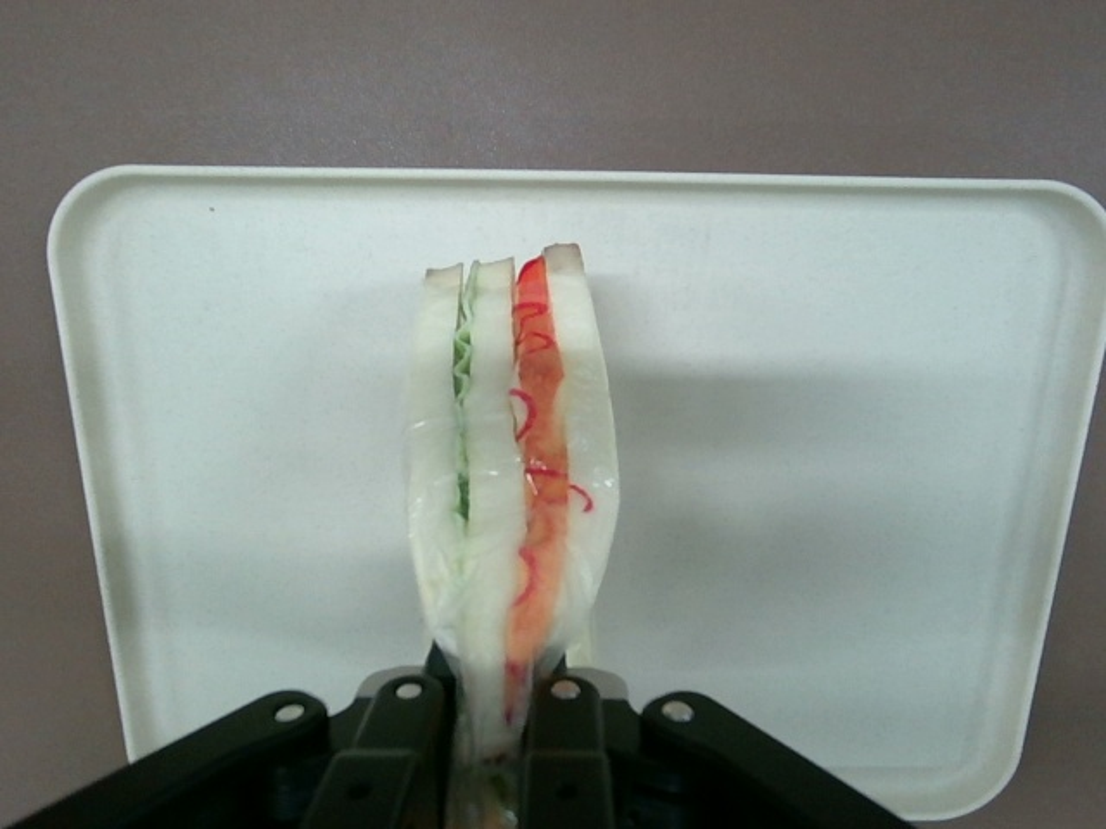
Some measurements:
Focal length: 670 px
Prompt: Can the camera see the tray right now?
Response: Yes

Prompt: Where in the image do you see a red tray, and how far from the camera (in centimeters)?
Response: This photo doesn't show any red tray.

